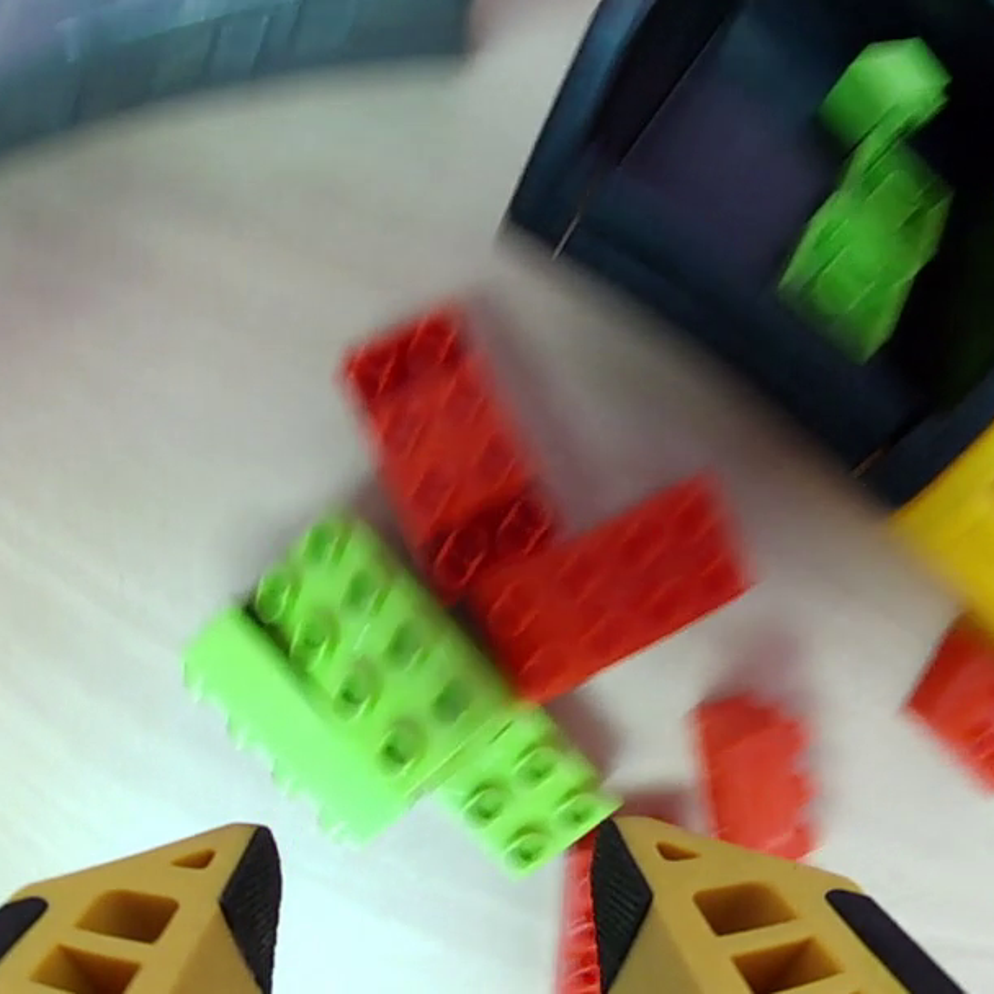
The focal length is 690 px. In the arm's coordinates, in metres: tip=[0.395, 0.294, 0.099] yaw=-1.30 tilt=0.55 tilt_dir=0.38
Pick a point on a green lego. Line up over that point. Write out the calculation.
Green lego: at (355, 685)
Where the gripper would land: (450, 763)
Error right in the picture: about -0.022 m
Error up in the picture: about 0.015 m
Picture right, in the arm's axes = (cos(yaw), sin(yaw)) = (cos(-1.30), sin(-1.30)) = (0.267, -0.964)
Picture up, in the arm's axes = (-sin(yaw), cos(yaw)) = (0.964, 0.267)
Move = error right * picture right + error up * picture up = -0.022 * (0.267, -0.964) + 0.015 * (0.964, 0.267) = (0.009, 0.025) m
New position = tip + move = (0.395, 0.294) + (0.009, 0.025) = (0.404, 0.319) m
Distance to move = sqrt(0.009^2 + 0.025^2) = 0.027 m
Lined up already (within 0.02 m)? 0.027 >= 0.02, so no
